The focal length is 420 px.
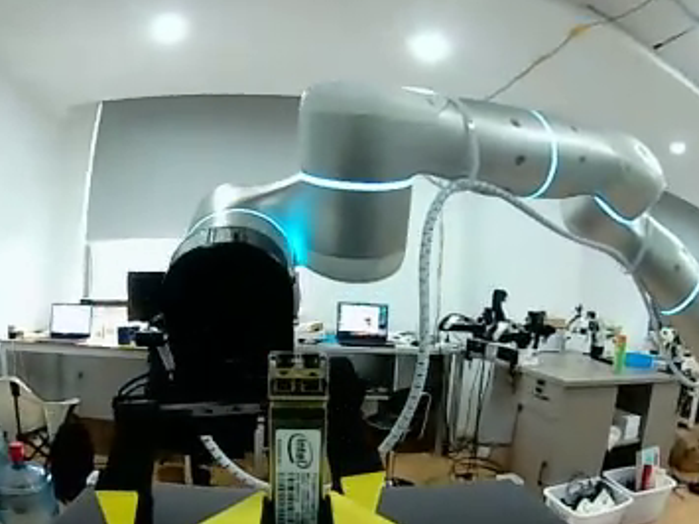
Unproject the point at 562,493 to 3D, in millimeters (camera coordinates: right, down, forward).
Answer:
(1048, 1011, 1540)

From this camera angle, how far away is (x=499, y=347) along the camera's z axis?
213.2 centimetres

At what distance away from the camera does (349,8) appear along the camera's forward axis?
1921 millimetres

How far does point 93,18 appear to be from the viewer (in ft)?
5.546

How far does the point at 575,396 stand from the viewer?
5.447 feet

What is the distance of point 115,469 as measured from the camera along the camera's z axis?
14.4 cm

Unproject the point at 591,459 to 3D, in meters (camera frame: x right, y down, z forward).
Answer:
(1.269, 0.911, 1.663)

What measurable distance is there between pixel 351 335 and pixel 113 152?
2309mm

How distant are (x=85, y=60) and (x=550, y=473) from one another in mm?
3550

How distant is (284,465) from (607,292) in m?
3.883

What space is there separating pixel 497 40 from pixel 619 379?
1919 millimetres

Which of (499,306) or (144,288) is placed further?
(144,288)

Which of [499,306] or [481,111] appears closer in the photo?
[481,111]

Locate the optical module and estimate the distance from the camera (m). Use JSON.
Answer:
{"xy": [294, 440], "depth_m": 0.094}

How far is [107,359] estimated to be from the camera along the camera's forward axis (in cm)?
263.6

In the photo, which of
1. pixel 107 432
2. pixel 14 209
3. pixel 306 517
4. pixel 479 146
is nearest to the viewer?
pixel 306 517

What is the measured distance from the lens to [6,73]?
179.9cm

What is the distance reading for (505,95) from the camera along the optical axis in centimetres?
272.0
